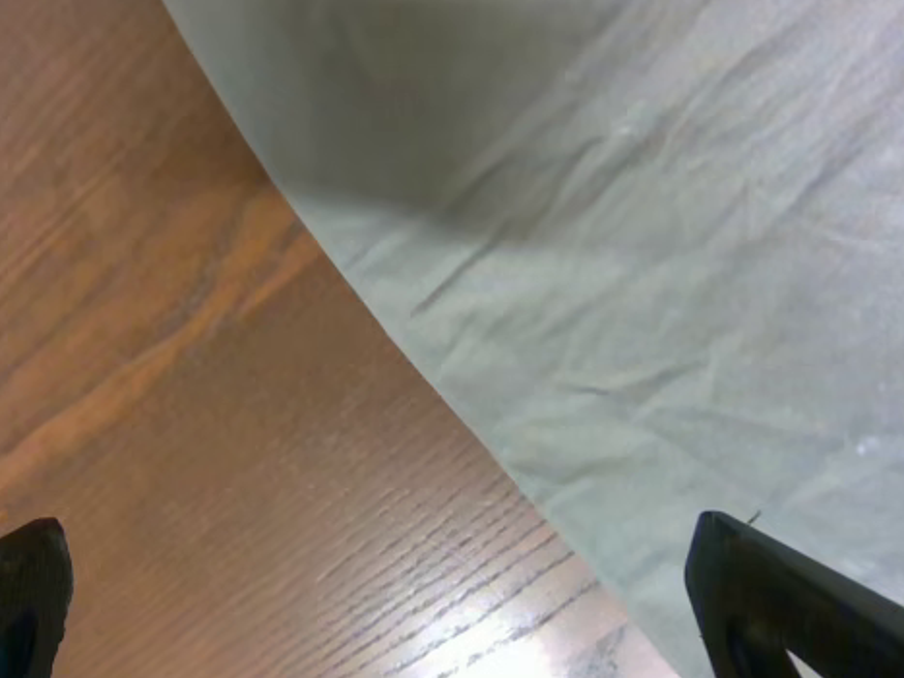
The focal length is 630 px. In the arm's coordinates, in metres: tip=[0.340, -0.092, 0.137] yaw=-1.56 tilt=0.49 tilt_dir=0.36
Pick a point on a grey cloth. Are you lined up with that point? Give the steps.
Grey cloth: at (643, 194)
Going straight down, the gripper lands at: (445, 440)
Error right in the image ≈ 0.067 m
Error up in the image ≈ 0.086 m
Image right, in the arm's axes = (cos(yaw), sin(yaw)) = (cos(-1.56), sin(-1.56)) = (0.011, -1.000)
Image up, in the arm's axes = (-sin(yaw), cos(yaw)) = (1.000, 0.011)
Move = error right × image right + error up × image up = 0.067 × (0.011, -1.000) + 0.086 × (1.000, 0.011) = (0.087, -0.066) m
Target = tip + move = (0.340, -0.092) + (0.087, -0.066) = (0.427, -0.158) m
Length of the move = √(0.087² + (-0.066)²) = 0.109 m
Lined up (within 0.02 m)? 0.109 ≥ 0.02, so no
